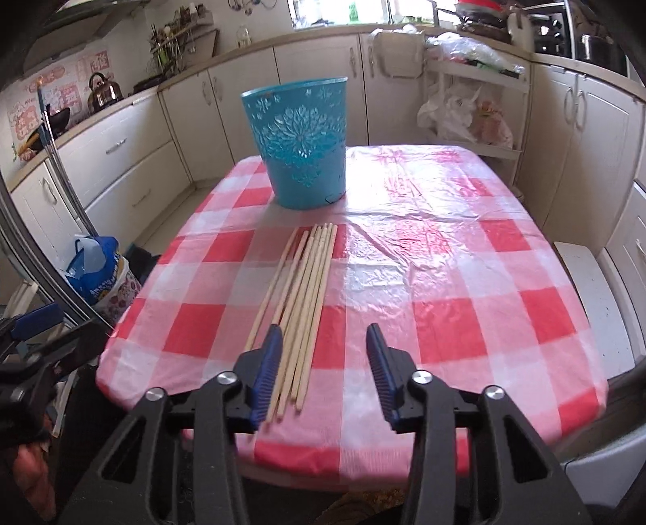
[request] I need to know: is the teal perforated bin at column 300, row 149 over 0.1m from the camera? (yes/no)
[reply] Yes.
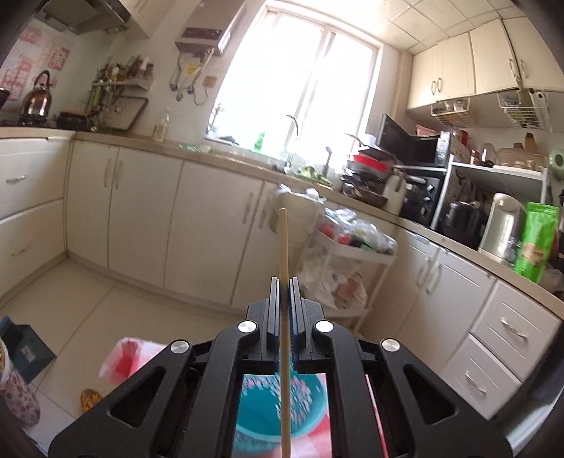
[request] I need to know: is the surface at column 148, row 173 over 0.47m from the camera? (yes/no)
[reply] Yes.
